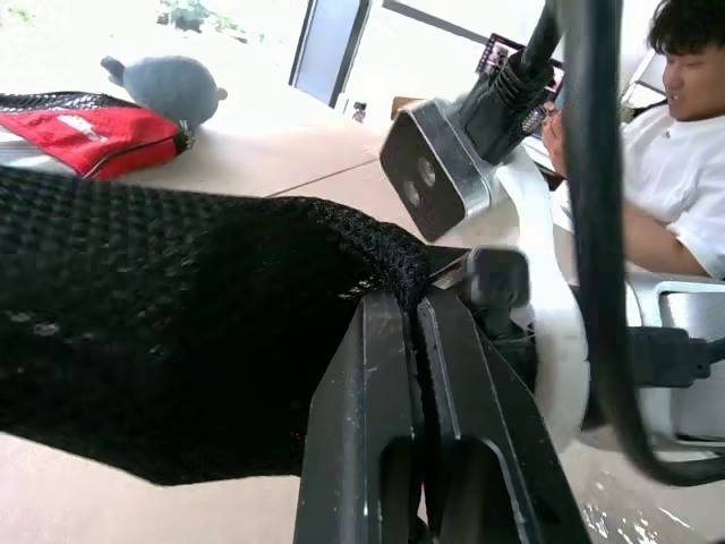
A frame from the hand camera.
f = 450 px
### distance the spot at column 687, row 447 and the spot at column 355, row 221
In inches, please. Roughly is fine. Say it as you would aloud.
Four inches.

### distance the spot at column 505, row 163 and the spot at column 108, row 235
In inches, please. Roughly is fine. Say it as you would aloud.
Four inches.

### distance the spot at column 404, row 268 and the spot at column 415, row 130
In inches, please. Roughly is fine. Say it as you would aloud.
Two inches.

